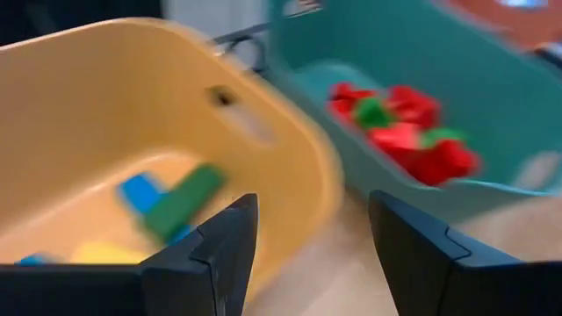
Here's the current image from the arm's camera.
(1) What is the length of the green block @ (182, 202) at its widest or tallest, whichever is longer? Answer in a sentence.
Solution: Taking its longest dimension, the green block @ (182, 202) measures about 7.1 cm.
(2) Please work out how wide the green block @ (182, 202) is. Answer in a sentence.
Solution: To grasp the green block @ (182, 202), the gripper must open about 2.6 cm.
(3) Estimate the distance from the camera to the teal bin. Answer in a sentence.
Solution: The depth of the teal bin is 35.8 cm.
